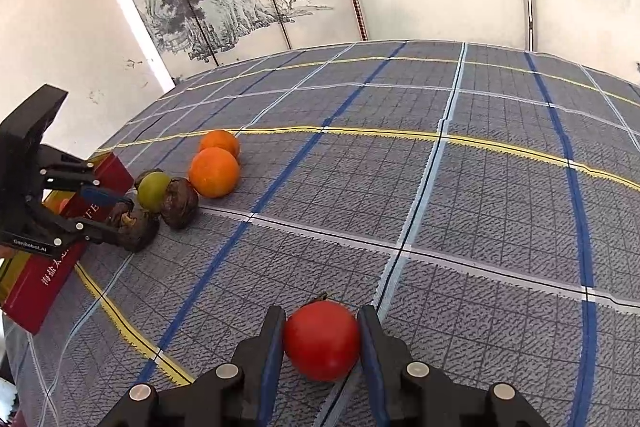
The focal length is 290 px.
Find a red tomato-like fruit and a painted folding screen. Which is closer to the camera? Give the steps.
Red tomato-like fruit: pixel (322, 339), depth ≈ 9.9 cm
Painted folding screen: pixel (236, 12), depth ≈ 100.5 cm
Comparison: 9.9 < 100.5
Closer: red tomato-like fruit
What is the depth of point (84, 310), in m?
0.185
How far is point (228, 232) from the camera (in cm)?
19.3
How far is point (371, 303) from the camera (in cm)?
13.5
